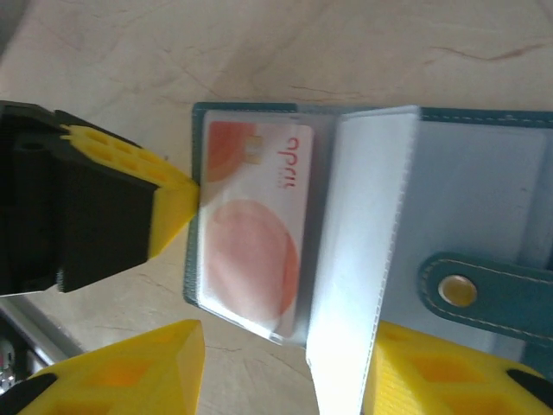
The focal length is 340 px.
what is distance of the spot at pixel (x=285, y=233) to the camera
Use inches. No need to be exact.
5 inches.

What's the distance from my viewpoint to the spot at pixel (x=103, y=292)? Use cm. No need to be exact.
24 centimetres.

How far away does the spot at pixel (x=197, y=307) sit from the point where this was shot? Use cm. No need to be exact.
18 centimetres.

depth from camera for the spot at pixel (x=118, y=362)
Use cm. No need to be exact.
7 centimetres.

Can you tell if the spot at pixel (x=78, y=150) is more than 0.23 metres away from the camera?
No.

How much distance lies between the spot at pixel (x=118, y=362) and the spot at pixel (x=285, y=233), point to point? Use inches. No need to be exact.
3 inches.

